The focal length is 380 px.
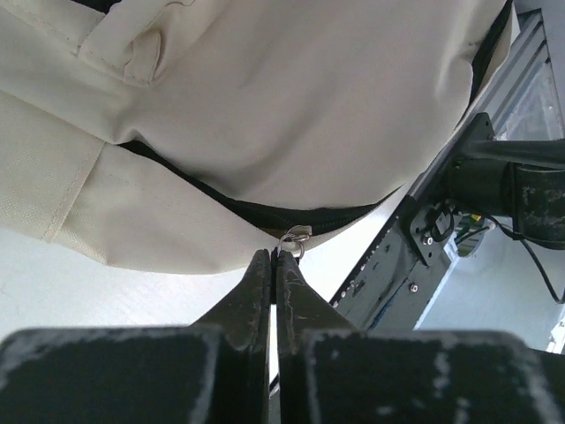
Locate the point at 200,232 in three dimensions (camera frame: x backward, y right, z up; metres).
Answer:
(-0.191, -0.041, -0.010)

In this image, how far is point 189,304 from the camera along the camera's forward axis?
0.26 meters

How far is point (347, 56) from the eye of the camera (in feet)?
0.69

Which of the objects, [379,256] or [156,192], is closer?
[156,192]

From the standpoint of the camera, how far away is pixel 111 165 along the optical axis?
0.630 feet

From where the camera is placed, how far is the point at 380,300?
0.39 meters

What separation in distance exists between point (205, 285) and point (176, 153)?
0.362 ft

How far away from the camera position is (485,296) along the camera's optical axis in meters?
0.53

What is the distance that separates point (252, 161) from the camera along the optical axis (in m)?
0.21

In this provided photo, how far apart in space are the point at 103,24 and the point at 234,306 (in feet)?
0.51

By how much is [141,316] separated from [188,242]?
0.282 feet

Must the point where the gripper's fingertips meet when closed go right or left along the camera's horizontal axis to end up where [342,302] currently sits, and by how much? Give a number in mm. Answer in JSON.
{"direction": "right", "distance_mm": 59}

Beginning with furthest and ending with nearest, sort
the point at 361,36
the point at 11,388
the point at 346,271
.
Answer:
the point at 346,271 → the point at 361,36 → the point at 11,388

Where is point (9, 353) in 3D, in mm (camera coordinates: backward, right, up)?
(-33, -24, -13)

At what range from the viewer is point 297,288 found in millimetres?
102

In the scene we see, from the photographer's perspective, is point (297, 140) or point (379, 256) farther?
point (379, 256)

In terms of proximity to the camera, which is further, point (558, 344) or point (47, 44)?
point (558, 344)

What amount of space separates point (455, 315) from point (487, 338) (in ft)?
1.66

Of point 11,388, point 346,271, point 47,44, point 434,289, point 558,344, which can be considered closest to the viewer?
point 11,388

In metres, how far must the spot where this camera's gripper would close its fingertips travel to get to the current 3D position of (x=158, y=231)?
0.08

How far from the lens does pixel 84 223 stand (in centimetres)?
19.3

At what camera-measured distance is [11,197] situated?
0.580 ft

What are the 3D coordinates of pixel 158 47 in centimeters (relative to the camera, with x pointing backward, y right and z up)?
(-18.8, -6.2, 8.2)

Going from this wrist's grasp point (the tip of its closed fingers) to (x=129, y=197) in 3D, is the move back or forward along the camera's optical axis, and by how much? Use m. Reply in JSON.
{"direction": "forward", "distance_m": 0.044}

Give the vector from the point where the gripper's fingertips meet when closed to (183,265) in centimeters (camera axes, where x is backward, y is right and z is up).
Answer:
(-4.8, -4.9, -1.0)

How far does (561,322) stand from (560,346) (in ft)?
0.18

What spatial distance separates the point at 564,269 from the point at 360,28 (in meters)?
0.73
